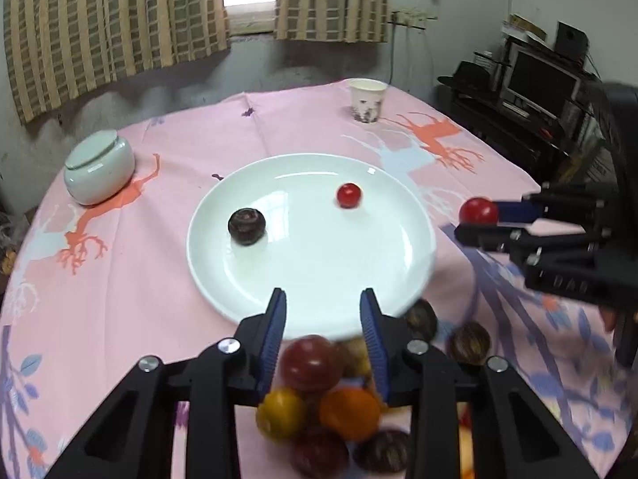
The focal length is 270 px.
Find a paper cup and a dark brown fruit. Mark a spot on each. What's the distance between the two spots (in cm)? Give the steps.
Paper cup: pixel (367, 93), depth ≈ 44.9 cm
Dark brown fruit: pixel (246, 223), depth ≈ 27.8 cm
Difference across the image ≈ 28.7 cm
Depth difference = 44.9 - 27.8 = 17.1 cm
Distance = sqrt(difference across the image^2 + depth difference^2) = sqrt(28.7^2 + 17.1^2) = 33.4 cm
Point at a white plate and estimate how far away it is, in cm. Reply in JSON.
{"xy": [322, 253], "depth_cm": 28.3}
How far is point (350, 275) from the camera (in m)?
0.264
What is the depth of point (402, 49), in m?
1.072
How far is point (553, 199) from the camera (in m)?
0.145
